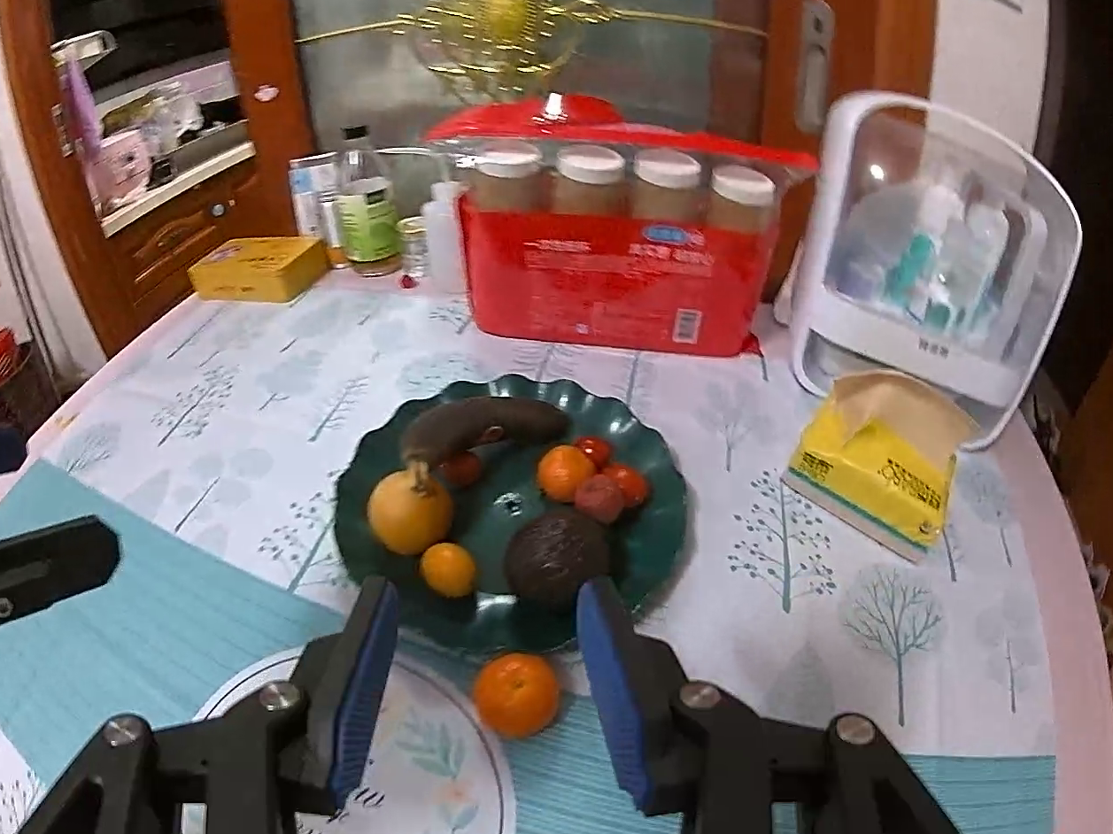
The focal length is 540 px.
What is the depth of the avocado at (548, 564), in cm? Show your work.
Actual size ≈ 6.4 cm
Edges: (511, 593), (601, 524)
Size in the image = √((601 - 511)² + (593 - 524)²) = 113 px
Depth = focal length · actual size / size in the image = 540 · 6.4 / 113 = 30.6 cm
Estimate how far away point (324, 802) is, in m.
0.063
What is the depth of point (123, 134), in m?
1.088
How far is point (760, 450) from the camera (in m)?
0.409
